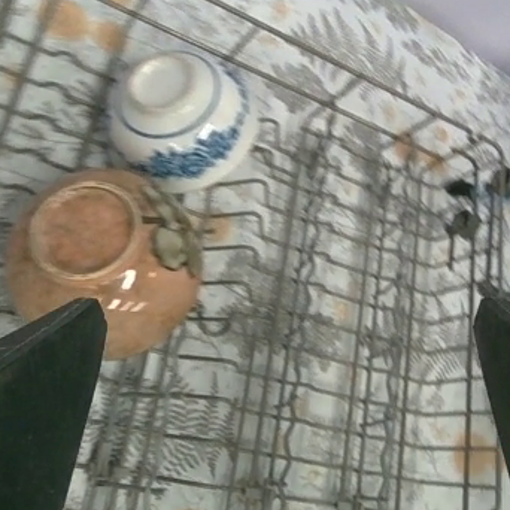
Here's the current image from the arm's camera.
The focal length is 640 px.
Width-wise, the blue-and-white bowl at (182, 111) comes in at 0.100 metres.
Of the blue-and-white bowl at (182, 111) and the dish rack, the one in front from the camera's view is the blue-and-white bowl.
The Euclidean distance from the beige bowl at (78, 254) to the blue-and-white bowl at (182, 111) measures 0.125 metres.
